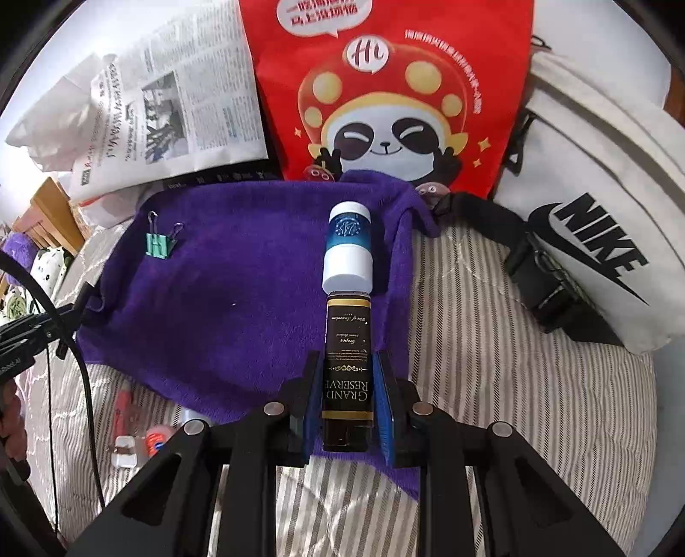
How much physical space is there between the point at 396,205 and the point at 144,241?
30.2 centimetres

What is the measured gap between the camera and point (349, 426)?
0.345ft

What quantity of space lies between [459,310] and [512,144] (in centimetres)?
16.2

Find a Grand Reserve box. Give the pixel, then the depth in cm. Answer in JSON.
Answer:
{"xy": [346, 368], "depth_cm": 11.6}

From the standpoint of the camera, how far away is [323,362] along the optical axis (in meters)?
0.117

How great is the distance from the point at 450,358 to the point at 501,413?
59 mm

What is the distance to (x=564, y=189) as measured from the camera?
0.501 feet

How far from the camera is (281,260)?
0.746 ft

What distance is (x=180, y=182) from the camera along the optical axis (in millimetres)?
303

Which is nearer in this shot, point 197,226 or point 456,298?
point 456,298

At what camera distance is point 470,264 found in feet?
0.719

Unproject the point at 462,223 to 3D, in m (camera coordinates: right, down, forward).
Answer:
(0.117, -0.068, 0.244)

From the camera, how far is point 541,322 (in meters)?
0.177

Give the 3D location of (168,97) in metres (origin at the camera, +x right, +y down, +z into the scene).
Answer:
(-0.191, -0.207, 0.174)

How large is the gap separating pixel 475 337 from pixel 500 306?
0.130 feet

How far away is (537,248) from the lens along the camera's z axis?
17.2cm

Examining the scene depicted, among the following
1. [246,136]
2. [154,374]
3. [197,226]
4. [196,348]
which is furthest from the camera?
[197,226]

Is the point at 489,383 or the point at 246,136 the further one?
the point at 246,136
